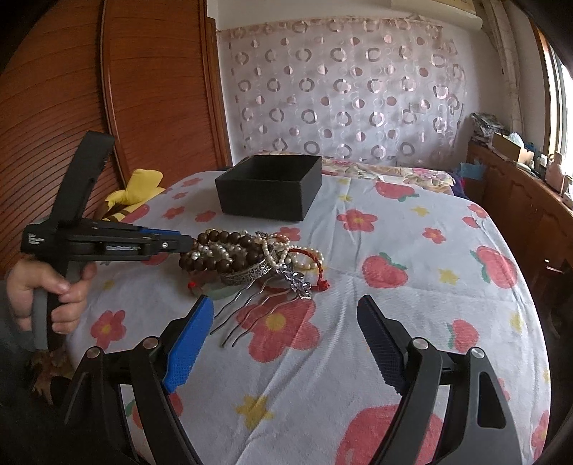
**Question:** the depth at the open black box at 269,190?
**Answer:** 27.3 cm or so.

**Question:** Which one is deeper in the image, the patterned curtain at 340,89 or the yellow plush toy at 136,190?
**Answer:** Farther: the patterned curtain

**Question:** i need the depth for point 172,197
**Answer:** About 41.9 cm from the camera.

**Question:** Judging by depth only, is the silver hair comb at 272,293 nearer to the viewer than point 253,153? (yes/no)
**Answer:** Yes

**Question:** Which has the larger distance to the camera, point 288,265 or point 251,420?
**Answer:** Point 288,265.

**Question:** Tell me the distance from the viewpoint to point 262,100.
**Answer:** The camera is 185.7 cm from point 262,100.

**Question:** What distance is point 242,277 from the camera at?
**Answer:** I'd say 19.0 cm.

